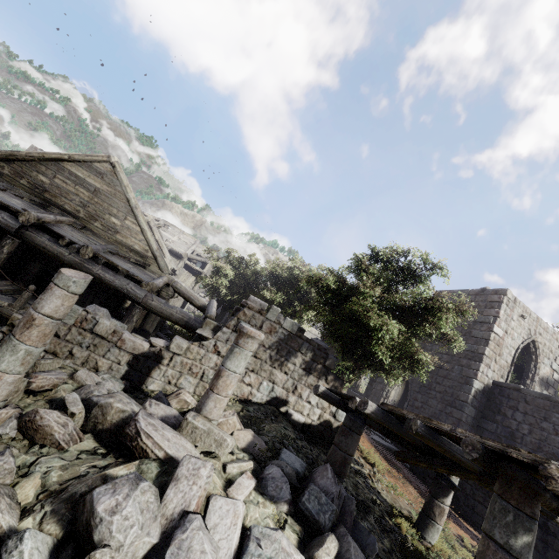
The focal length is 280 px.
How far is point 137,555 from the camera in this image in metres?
3.09

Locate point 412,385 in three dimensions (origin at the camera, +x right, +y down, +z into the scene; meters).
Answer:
(7.61, 6.06, 15.97)

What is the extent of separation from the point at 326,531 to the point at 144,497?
309cm

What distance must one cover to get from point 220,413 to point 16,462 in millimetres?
3086

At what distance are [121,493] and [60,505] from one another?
962mm

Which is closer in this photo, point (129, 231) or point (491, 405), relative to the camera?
point (129, 231)

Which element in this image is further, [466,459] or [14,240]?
[14,240]

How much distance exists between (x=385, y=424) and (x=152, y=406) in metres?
4.76

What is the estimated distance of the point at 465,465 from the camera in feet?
16.9

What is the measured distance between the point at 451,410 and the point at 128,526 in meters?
14.8

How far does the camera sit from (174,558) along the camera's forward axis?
301 cm

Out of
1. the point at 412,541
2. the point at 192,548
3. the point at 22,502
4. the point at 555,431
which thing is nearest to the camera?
the point at 192,548

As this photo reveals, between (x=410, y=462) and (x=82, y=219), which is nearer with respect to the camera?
(x=410, y=462)

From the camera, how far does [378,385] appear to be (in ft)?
59.3

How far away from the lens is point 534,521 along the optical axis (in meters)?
3.53

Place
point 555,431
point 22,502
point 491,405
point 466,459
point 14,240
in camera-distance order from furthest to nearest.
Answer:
point 491,405
point 555,431
point 14,240
point 466,459
point 22,502

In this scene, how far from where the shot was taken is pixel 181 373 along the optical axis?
313 inches

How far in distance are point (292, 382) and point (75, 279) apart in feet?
22.0

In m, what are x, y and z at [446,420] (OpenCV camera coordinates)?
(8.01, 6.75, 13.38)

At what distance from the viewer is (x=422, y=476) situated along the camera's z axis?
42.5 ft

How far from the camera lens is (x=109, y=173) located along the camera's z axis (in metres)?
11.7

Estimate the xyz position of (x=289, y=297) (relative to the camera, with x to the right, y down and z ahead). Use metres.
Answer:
(0.87, 1.55, 24.16)

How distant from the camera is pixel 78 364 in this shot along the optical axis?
7094 mm
